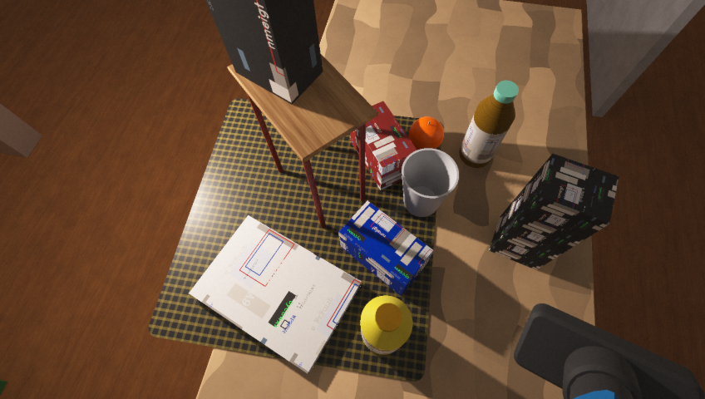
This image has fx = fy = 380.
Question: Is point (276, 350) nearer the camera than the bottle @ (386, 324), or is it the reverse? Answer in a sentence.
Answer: Looking at point (276, 350) and the bottle @ (386, 324), what sits nearer the lens is the bottle @ (386, 324).

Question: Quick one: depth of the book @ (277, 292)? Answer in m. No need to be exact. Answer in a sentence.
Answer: The camera's distance to the book @ (277, 292) comes out to 0.57m.

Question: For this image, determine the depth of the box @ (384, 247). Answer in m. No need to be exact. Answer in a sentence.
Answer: The box @ (384, 247) lies at roughly 0.54m from the camera.

